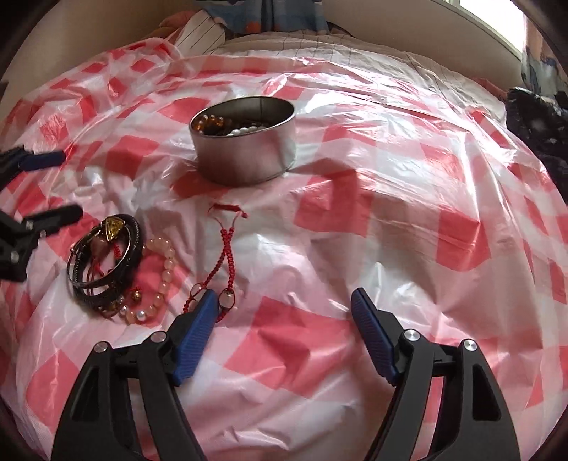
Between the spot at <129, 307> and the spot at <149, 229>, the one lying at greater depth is the spot at <149, 229>.
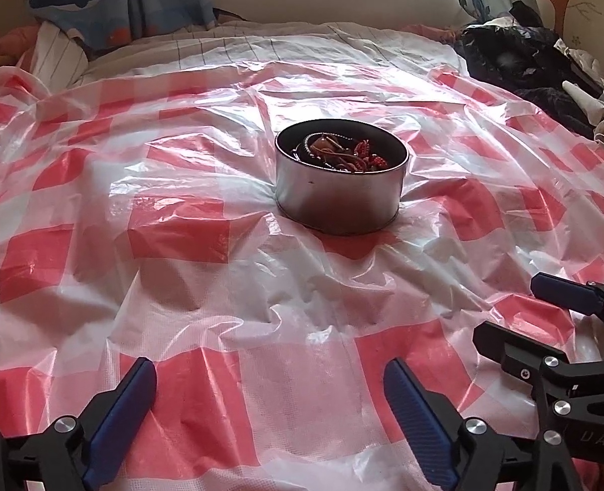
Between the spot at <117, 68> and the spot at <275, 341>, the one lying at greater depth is the spot at <117, 68>.
